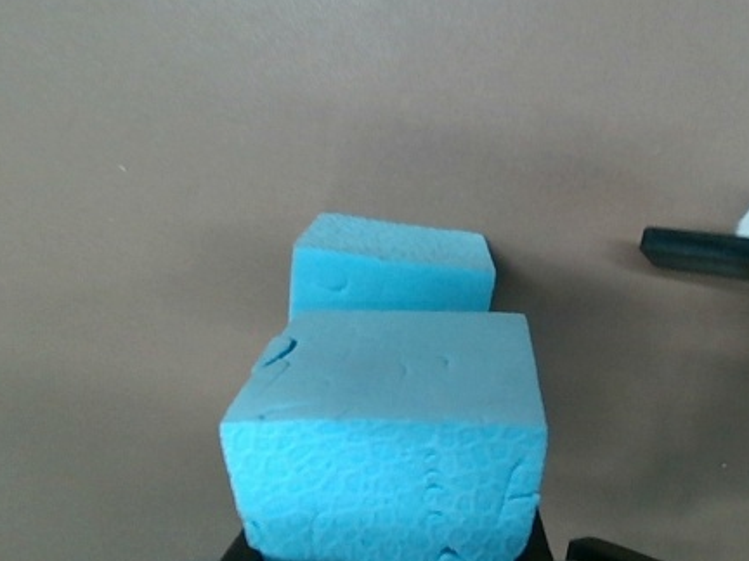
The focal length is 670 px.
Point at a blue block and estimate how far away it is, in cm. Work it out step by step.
Location: (352, 260)
Edges: (292, 265), (491, 259)
Apparent size = √((491 − 292)² + (265 − 259)²) = 199 px
True size ≈ 6.0 cm
Distance from the camera = focal length × true size / apparent size = 670 × 6.0 / 199 = 20.2 cm
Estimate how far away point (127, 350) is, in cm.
25.4
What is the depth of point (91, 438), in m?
0.26
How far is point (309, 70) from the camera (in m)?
0.23
